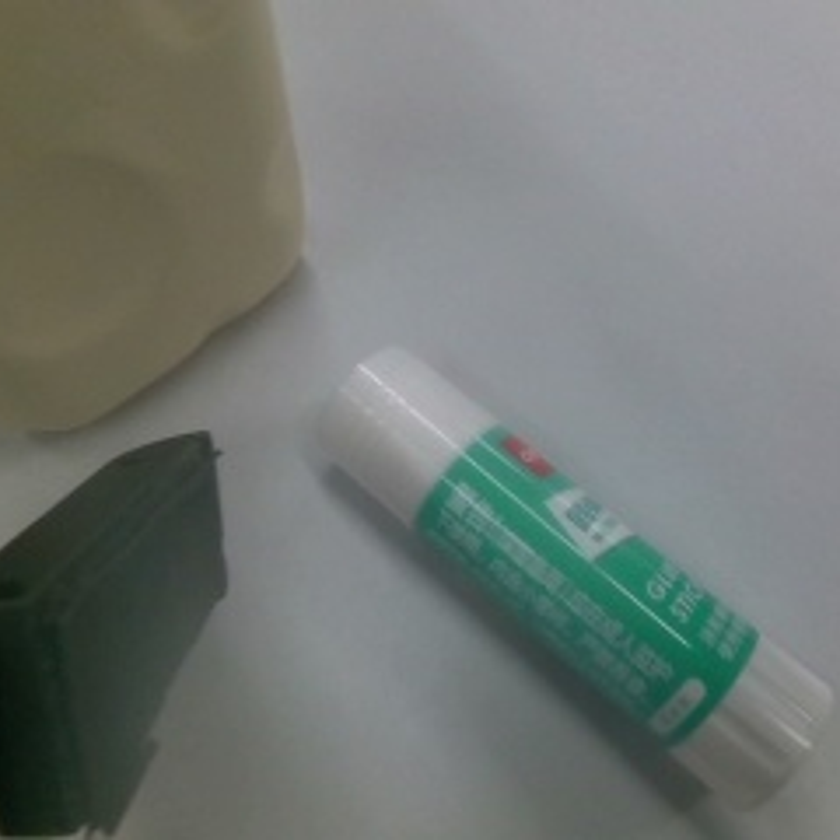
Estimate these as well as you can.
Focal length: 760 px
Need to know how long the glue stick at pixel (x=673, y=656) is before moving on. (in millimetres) 94 millimetres
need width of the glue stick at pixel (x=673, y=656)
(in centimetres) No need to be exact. 2 centimetres
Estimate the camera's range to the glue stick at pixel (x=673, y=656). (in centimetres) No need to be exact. 12 centimetres
